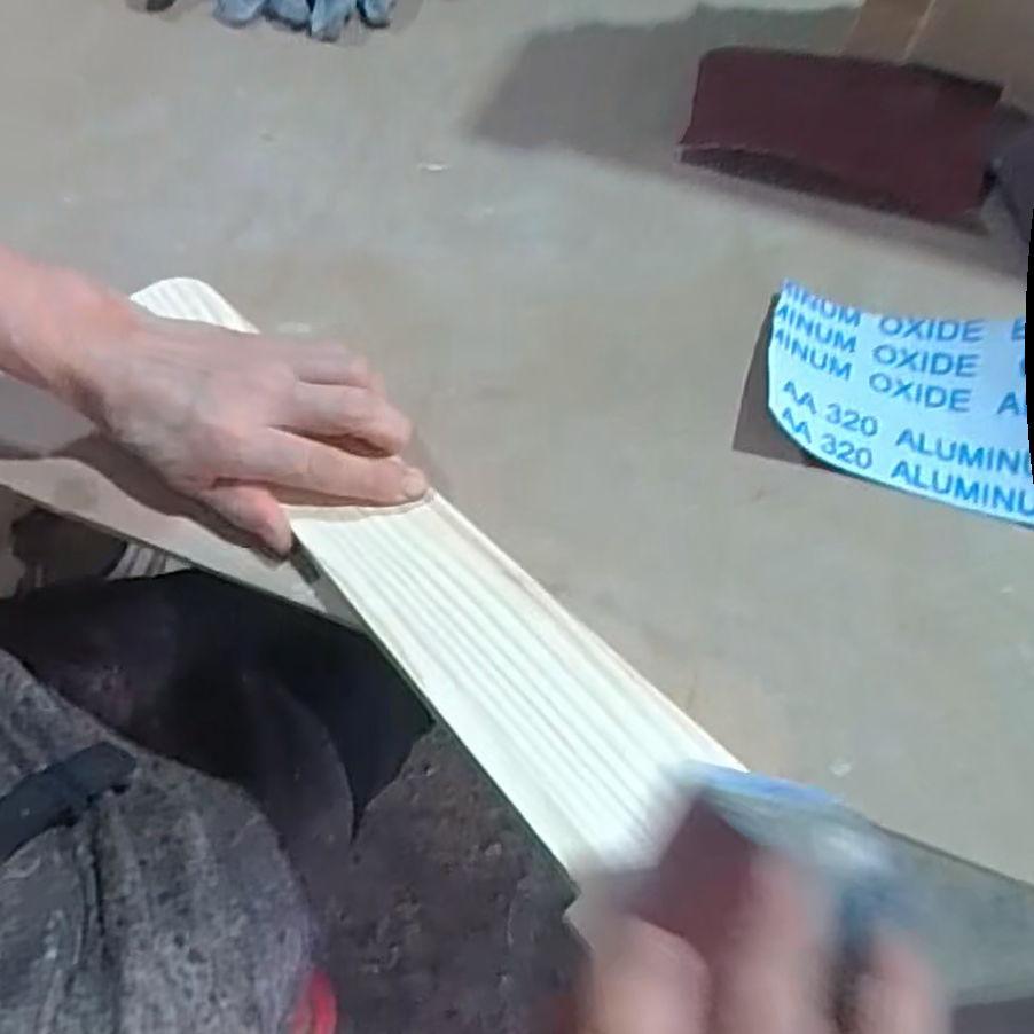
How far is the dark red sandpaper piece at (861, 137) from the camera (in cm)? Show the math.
Endpoints: (694, 93), (989, 162)
Real size ≈ 16.3 cm
Size in the image = √((989 − 694)² + (162 − 93)²) = 303 px
Focal length ≈ 890 px
Depth = focal length × real size ÷ size in the image = 890 × 16.3 ÷ 303 = 47.9 cm
